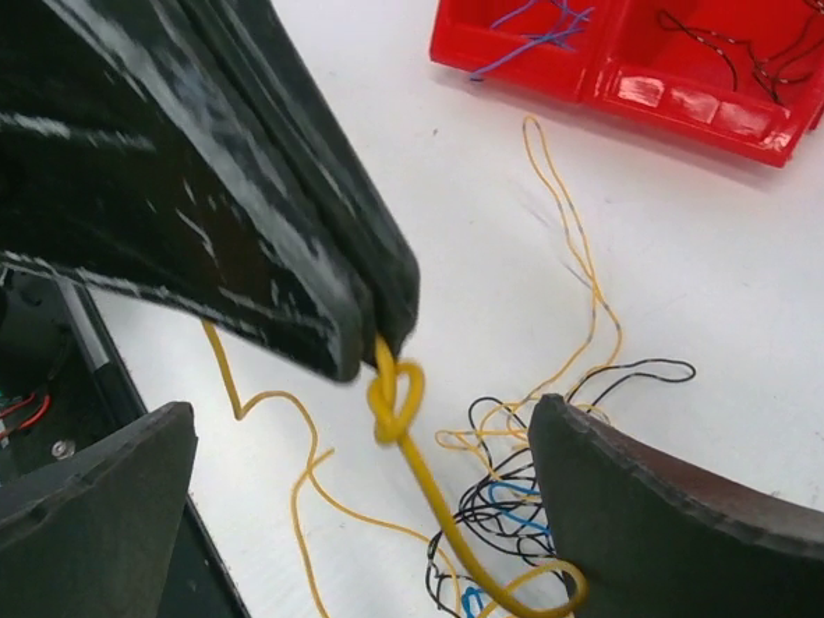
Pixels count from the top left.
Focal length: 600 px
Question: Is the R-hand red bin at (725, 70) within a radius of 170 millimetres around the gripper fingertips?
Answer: no

